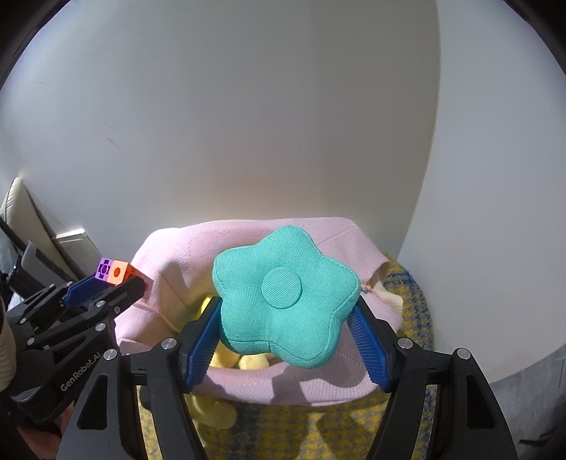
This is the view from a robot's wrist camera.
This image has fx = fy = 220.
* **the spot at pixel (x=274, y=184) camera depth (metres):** 0.368
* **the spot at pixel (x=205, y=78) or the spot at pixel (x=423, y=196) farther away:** spot at pixel (x=423, y=196)
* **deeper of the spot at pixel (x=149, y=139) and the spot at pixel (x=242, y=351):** spot at pixel (x=149, y=139)
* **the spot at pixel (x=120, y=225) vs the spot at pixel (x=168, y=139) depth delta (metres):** 0.125
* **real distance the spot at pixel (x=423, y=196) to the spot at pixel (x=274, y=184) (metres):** 0.285
